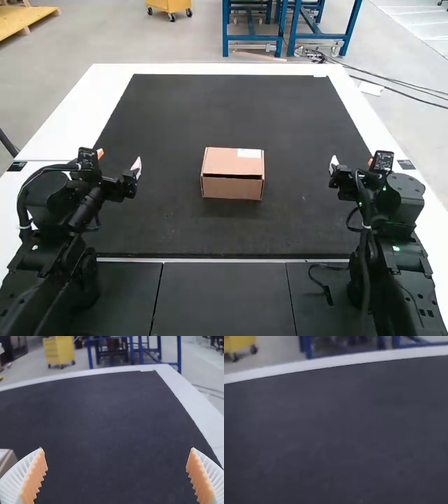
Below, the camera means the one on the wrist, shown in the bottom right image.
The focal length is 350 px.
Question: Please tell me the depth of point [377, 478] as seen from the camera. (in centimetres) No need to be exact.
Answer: 47 cm

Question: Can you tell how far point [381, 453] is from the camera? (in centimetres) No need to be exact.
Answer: 53 cm

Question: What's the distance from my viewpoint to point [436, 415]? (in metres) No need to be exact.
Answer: 0.64 m

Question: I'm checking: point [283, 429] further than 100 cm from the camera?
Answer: no

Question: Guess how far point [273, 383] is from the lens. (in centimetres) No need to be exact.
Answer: 90 cm

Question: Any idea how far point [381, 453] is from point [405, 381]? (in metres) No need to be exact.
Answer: 0.34 m

